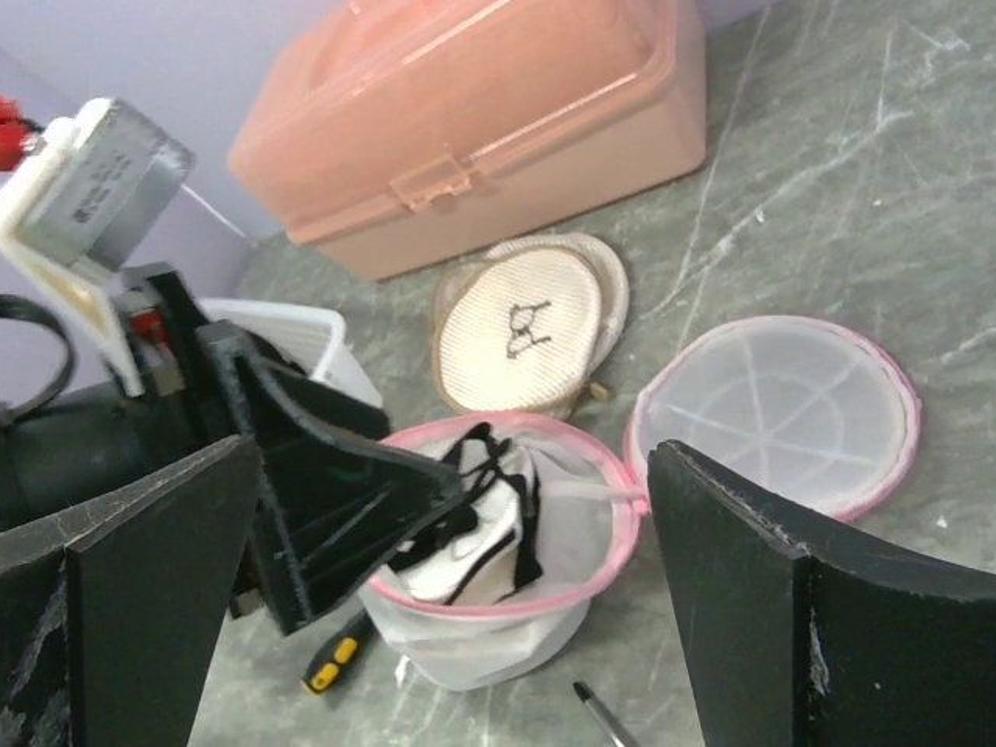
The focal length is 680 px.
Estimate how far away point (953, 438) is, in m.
0.35
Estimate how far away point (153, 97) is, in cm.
86.1
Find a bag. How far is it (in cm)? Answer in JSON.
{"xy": [494, 624], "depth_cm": 35.8}
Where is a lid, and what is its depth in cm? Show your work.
Position in the image: (772, 408)
Edge pixels: (641, 389), (919, 434)
Size in pixels = √((919 − 641)² + (434 − 389)²) = 282 px
Actual size ≈ 16.3 cm
Depth = focal length × actual size ÷ size in pixels = 680 × 16.3 ÷ 282 = 39.3 cm
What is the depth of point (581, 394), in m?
0.51
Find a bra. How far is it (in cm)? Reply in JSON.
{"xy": [476, 537], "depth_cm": 37.0}
